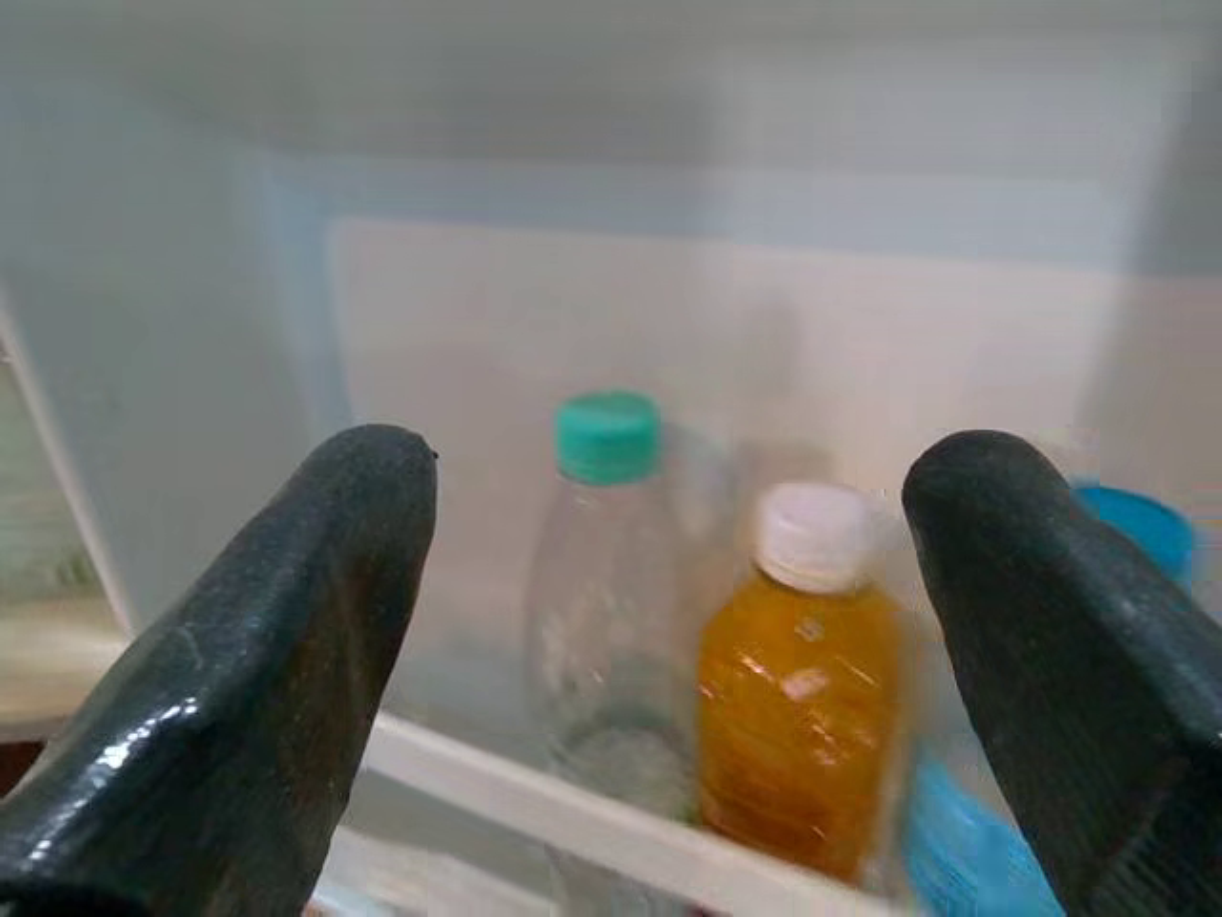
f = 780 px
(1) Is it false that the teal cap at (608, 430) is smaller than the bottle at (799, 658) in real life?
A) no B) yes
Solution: A) no
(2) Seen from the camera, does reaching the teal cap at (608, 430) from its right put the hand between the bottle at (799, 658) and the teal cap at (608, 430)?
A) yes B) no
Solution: A) yes
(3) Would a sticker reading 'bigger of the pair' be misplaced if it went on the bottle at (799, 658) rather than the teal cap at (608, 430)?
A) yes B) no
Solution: B) no
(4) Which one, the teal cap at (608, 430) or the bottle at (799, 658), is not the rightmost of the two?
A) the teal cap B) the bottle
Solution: A) the teal cap
